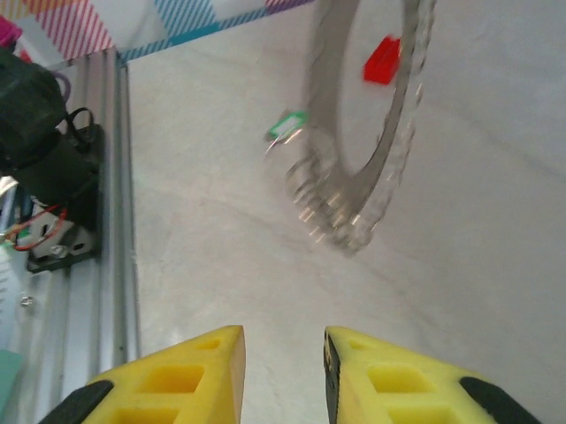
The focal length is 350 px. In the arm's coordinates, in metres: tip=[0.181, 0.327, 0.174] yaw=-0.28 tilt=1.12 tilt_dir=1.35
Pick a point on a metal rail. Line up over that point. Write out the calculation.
Metal rail: at (75, 331)
Going straight down, the gripper lands at: (316, 421)
Error right in the image ≈ -0.194 m
Error up in the image ≈ 0.067 m
Image right, in the arm's axes = (cos(yaw), sin(yaw)) = (cos(-0.28), sin(-0.28)) = (0.961, -0.276)
Image up, in the arm's axes = (-sin(yaw), cos(yaw)) = (0.276, 0.961)
Move = error right × image right + error up × image up = -0.194 × (0.961, -0.276) + 0.067 × (0.276, 0.961) = (-0.168, 0.118) m
New position = tip + move = (0.181, 0.327) + (-0.168, 0.118) = (0.013, 0.445) m
Distance to move = √((-0.168)² + 0.118²) = 0.205 m
Lined up already (within 0.02 m)? 0.205 ≥ 0.02, so no
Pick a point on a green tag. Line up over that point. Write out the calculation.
Green tag: at (295, 119)
Going straight down, the gripper lands at: (316, 421)
Error right in the image ≈ -0.003 m
Error up in the image ≈ 0.293 m
Image right, in the arm's axes = (cos(yaw), sin(yaw)) = (cos(-0.28), sin(-0.28)) = (0.961, -0.276)
Image up, in the arm's axes = (-sin(yaw), cos(yaw)) = (0.276, 0.961)
Move = error right × image right + error up × image up = -0.003 × (0.961, -0.276) + 0.293 × (0.276, 0.961) = (0.078, 0.282) m
New position = tip + move = (0.181, 0.327) + (0.078, 0.282) = (0.259, 0.609) m
Distance to move = √(0.078² + 0.282²) = 0.293 m
Lined up already (within 0.02 m)? 0.293 ≥ 0.02, so no
